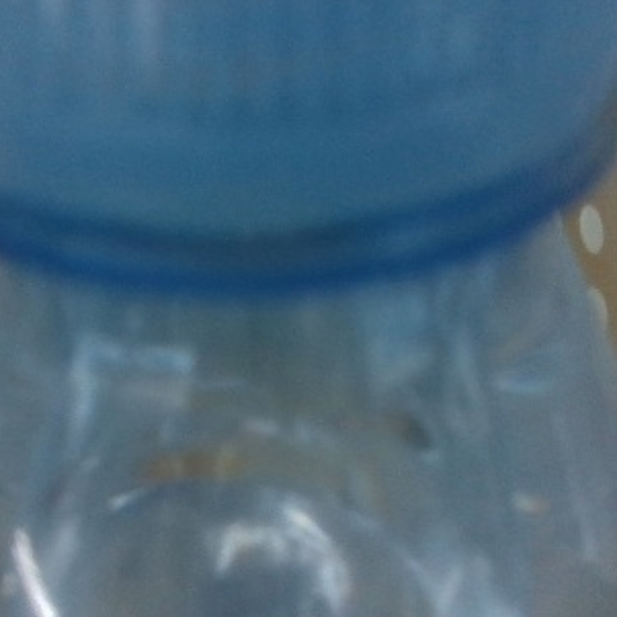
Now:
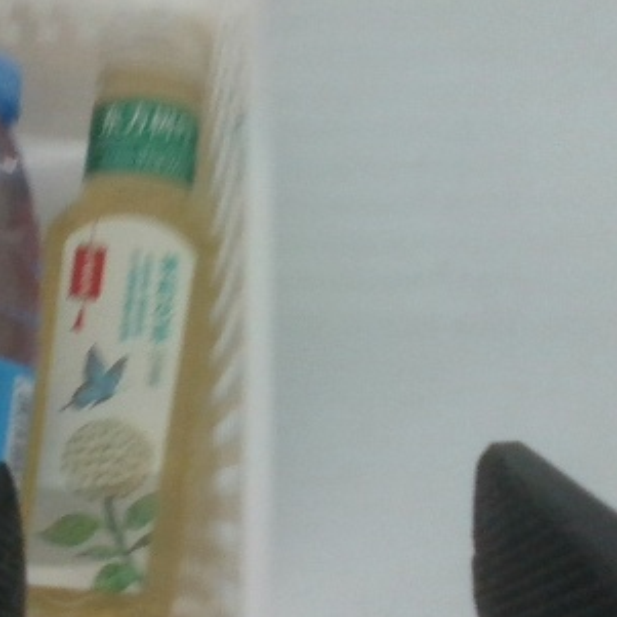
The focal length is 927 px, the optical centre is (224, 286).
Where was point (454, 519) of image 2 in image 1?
out of view
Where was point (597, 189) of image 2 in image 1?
out of view
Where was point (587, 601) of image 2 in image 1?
on the gripper
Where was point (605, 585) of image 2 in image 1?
on the gripper
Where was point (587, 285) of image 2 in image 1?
out of view
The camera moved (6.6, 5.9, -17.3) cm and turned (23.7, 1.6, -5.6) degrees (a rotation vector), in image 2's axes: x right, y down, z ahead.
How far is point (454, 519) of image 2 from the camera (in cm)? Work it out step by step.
In image 1: out of view, so can't triangulate
Depth by eye ≈ 35.9 cm
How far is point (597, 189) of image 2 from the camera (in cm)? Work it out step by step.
In image 1: out of view, so can't triangulate
Depth by eye ≈ 39.8 cm
